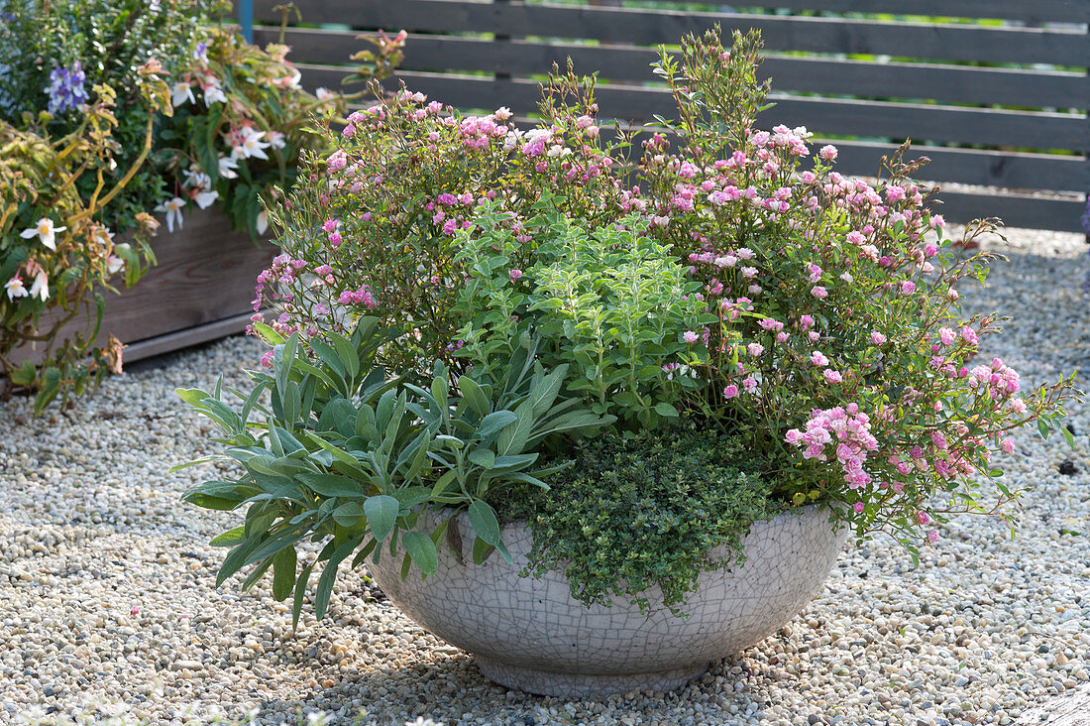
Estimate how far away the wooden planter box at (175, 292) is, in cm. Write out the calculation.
Edge pixels: (225, 215), (129, 362)
Physical span ≈ 24.1 cm
Span in pixels = √((225 - 129)² + (362 - 215)²) = 176 px
Focal length ≈ 2760 px
Distance = focal length × physical span / span in pixels = 2760 × 24.1 / 176 = 377.9 cm
